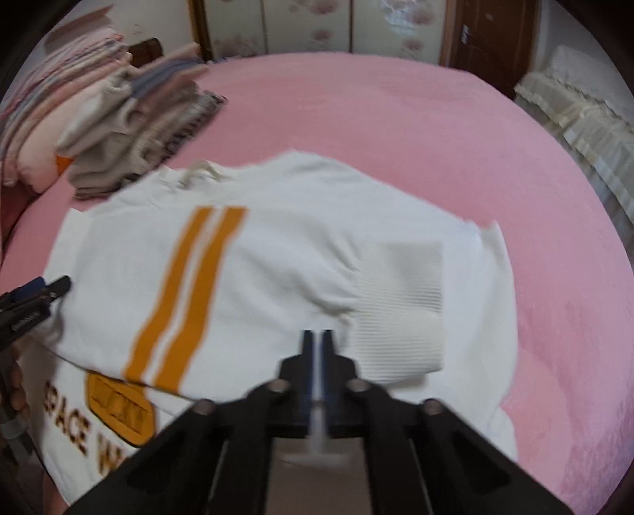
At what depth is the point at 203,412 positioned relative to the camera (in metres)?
0.061

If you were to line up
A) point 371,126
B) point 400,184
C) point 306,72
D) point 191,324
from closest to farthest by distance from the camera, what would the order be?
point 191,324 → point 400,184 → point 371,126 → point 306,72

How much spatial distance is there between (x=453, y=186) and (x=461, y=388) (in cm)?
18.6

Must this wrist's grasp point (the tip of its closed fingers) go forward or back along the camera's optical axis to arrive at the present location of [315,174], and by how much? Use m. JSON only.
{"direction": "forward", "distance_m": 0.071}

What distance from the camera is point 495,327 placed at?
12.2 centimetres

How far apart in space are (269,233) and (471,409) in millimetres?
161

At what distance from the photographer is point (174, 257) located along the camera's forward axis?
0.523 ft

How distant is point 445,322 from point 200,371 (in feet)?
0.470

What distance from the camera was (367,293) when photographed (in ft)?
0.410

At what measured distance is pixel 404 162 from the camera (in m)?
0.222

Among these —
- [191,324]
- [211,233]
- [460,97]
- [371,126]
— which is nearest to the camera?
[191,324]

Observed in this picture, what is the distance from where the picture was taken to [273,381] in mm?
82

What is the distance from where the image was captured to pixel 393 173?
0.212m

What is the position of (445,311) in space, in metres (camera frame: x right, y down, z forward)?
(0.077, 0.022, 0.131)

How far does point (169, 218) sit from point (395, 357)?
0.683 feet

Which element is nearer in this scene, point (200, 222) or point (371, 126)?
point (200, 222)

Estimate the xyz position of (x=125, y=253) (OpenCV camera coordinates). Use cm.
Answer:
(-17.6, -1.9, 16.9)

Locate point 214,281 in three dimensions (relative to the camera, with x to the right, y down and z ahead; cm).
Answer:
(-6.6, 0.4, 14.3)

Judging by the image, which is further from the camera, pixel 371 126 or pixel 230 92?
pixel 230 92

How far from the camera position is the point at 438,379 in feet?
0.359

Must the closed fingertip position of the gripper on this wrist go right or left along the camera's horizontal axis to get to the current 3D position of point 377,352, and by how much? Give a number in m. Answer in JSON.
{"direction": "right", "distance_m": 0.027}

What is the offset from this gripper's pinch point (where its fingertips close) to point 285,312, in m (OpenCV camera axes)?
(-0.019, -0.015, 0.004)

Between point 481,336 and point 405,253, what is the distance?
7.1 cm

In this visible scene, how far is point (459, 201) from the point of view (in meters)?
0.190

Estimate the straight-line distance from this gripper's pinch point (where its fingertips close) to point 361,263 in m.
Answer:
0.049

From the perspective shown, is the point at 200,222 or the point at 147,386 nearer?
the point at 147,386
